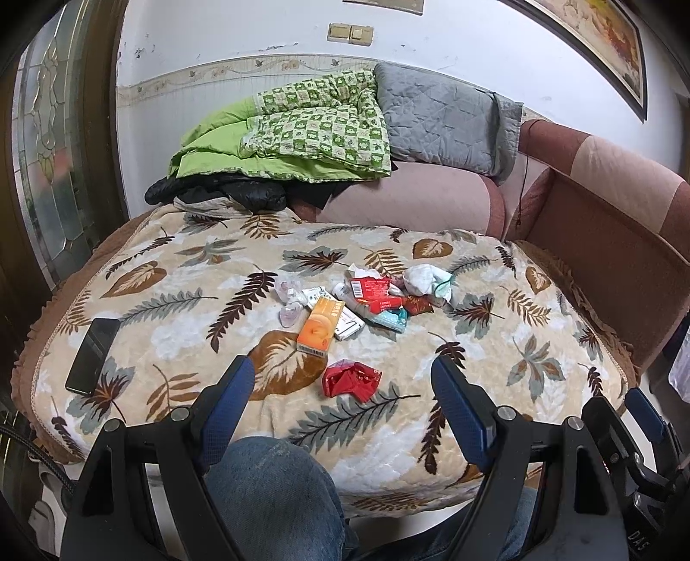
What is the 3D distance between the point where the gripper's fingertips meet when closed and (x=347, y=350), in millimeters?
277

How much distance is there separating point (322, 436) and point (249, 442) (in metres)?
0.13

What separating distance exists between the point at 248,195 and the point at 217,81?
0.61 m

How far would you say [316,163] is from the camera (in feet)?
2.36

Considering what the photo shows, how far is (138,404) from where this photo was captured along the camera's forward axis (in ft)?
0.85

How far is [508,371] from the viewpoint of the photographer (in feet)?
1.25

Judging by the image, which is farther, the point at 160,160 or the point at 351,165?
the point at 160,160

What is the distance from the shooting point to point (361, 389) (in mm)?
330

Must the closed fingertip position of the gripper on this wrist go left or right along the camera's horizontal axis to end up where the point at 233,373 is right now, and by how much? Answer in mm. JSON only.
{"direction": "left", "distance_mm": 45}

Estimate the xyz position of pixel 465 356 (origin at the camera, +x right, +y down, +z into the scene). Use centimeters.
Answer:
(20.9, 11.7, 40.9)

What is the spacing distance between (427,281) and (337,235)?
0.33m

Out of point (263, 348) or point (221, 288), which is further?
point (221, 288)

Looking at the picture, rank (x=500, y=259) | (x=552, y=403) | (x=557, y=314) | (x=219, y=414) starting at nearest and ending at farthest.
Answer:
(x=219, y=414) → (x=552, y=403) → (x=557, y=314) → (x=500, y=259)

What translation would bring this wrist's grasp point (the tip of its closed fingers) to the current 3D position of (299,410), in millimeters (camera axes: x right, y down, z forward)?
(-55, 120, 174)

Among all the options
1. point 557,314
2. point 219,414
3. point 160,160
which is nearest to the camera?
point 219,414

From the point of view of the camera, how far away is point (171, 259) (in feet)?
1.74

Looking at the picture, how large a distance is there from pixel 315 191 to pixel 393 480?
2.487 feet

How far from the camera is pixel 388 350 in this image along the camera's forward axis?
1.352ft

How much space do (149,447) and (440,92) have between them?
1069mm

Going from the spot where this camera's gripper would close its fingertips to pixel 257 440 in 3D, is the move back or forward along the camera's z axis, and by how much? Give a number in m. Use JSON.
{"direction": "forward", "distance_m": 0.059}

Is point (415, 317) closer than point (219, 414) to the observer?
No

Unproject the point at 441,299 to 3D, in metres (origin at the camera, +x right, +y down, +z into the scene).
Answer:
(0.195, 0.023, 0.499)

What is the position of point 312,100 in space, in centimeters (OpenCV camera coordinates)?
(-10.8, -65.2, 75.2)

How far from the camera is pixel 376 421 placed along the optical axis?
30.9 cm

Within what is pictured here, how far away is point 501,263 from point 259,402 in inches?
28.85

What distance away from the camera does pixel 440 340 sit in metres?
0.44

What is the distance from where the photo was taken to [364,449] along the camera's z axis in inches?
11.13
